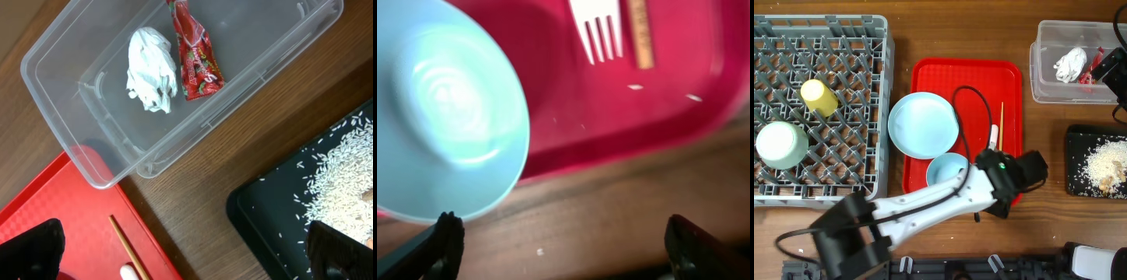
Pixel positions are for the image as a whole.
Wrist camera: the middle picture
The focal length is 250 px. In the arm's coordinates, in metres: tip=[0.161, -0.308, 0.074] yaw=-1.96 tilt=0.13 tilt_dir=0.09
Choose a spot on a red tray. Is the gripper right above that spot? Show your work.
Red tray: at (665, 102)
Where the gripper would land: (570, 155)
Offset right in the picture ~ 0.057 m
Offset up in the picture ~ 0.034 m
Picture right, in the arm's axes = (cos(yaw), sin(yaw)) = (cos(-1.96), sin(-1.96)) = (-0.379, -0.925)
Picture up, in the arm's axes = (-sin(yaw), cos(yaw)) = (0.925, -0.379)
Move = offset right * picture right + offset up * picture up = 0.057 * (-0.379, -0.925) + 0.034 * (0.925, -0.379) = (0.010, -0.066) m
Goal = tip + move = (0.161, -0.308) + (0.010, -0.066) = (0.171, -0.374) m
Length of the move = sqrt(0.010**2 + (-0.066)**2) = 0.067 m
Lined up (within 0.02 m)? 0.067 >= 0.02, so no
